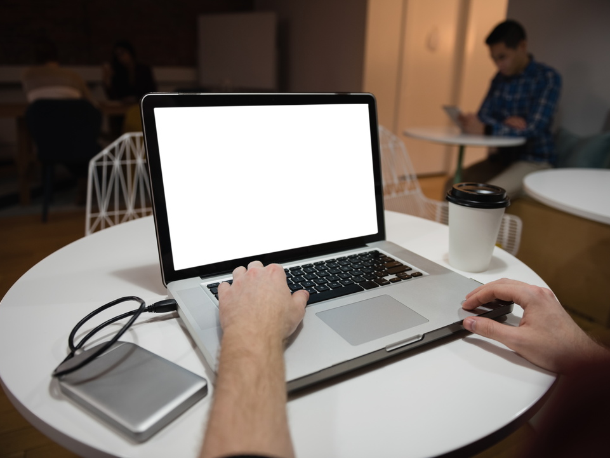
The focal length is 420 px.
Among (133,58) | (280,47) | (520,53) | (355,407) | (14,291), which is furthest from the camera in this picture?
(280,47)

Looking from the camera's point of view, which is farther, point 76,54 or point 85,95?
point 76,54

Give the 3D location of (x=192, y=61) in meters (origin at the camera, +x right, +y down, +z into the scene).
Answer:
(-1.58, -2.34, 5.87)

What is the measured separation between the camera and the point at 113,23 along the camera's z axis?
5253 millimetres

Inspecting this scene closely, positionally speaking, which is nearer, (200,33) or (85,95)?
(85,95)

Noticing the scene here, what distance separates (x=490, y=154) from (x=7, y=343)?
2974 millimetres

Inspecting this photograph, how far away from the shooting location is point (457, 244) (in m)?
0.79

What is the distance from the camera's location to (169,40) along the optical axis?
5.60 metres

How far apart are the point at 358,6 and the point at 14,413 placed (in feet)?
13.3

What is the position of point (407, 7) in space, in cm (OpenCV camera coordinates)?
(102, -218, 411)

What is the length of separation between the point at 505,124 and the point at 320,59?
259 centimetres

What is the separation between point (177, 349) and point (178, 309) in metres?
0.07

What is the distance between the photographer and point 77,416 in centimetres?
43

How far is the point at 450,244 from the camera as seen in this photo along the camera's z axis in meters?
0.80

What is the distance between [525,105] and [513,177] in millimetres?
567

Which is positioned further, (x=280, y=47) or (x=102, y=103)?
(x=280, y=47)

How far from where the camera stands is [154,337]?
57 cm

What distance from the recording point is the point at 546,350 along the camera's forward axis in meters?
0.51

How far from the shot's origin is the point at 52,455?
4.02 ft

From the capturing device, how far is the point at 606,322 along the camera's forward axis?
1.90 metres

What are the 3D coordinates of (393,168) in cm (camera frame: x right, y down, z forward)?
(43, -29, 201)

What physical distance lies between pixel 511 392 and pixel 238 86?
17.4 ft

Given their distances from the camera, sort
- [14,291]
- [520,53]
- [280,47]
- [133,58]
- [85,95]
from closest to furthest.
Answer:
[14,291]
[520,53]
[85,95]
[133,58]
[280,47]
